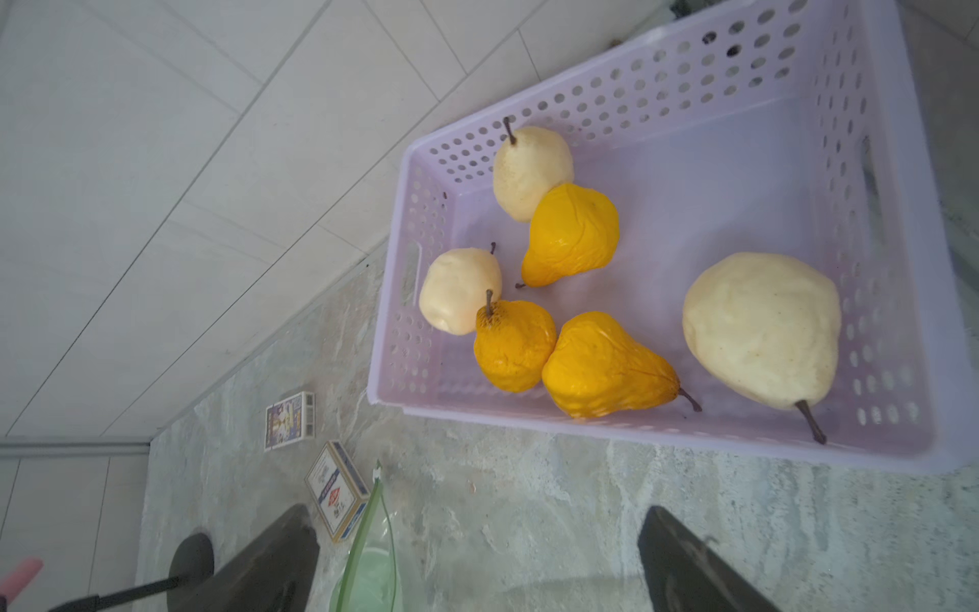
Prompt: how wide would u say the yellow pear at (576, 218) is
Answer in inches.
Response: 2.6 inches

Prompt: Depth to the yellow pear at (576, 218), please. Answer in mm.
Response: 254 millimetres

